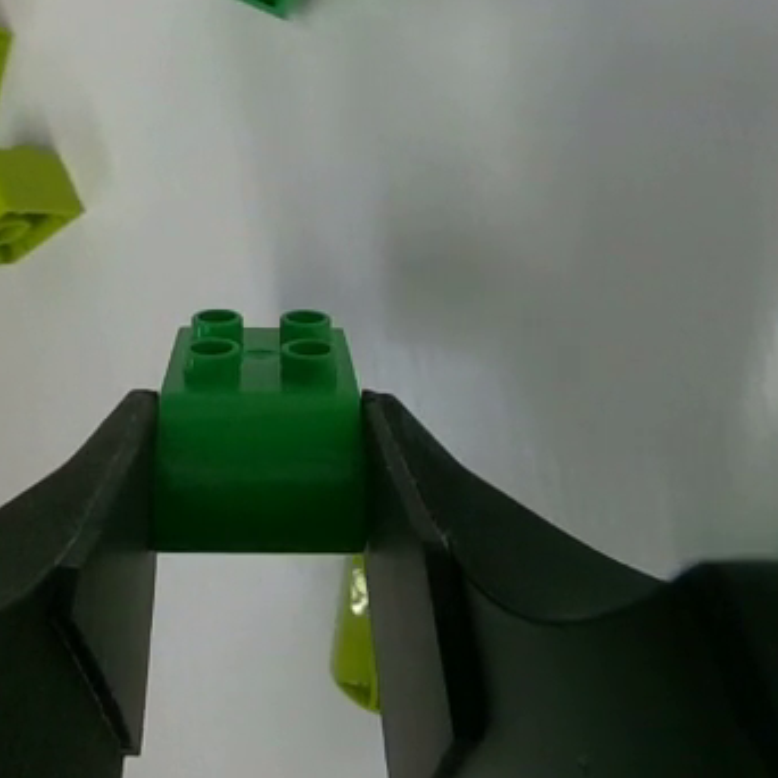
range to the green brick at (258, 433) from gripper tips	1.4 centimeters
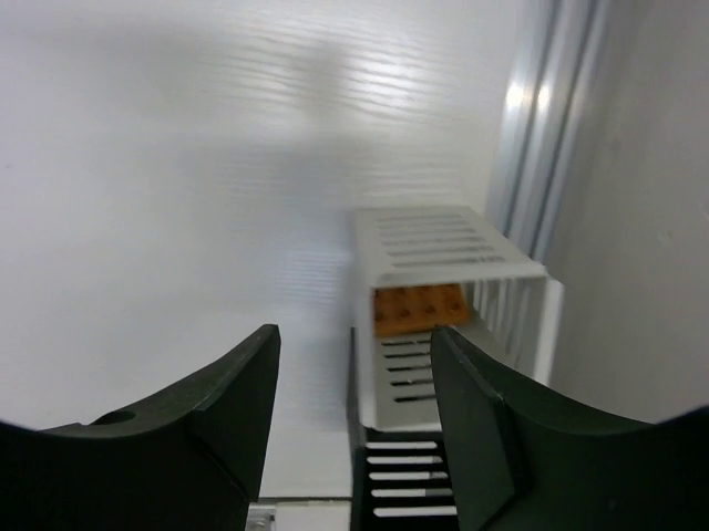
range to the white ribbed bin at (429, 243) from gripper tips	8.0 centimeters
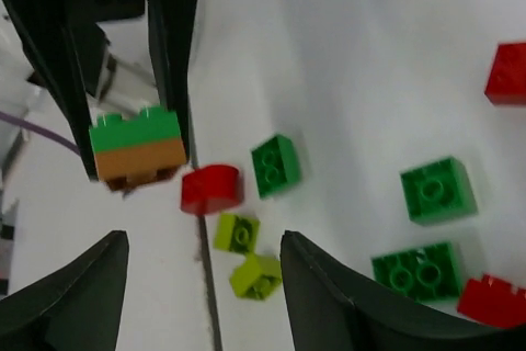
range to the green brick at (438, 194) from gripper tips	16.7 centimeters
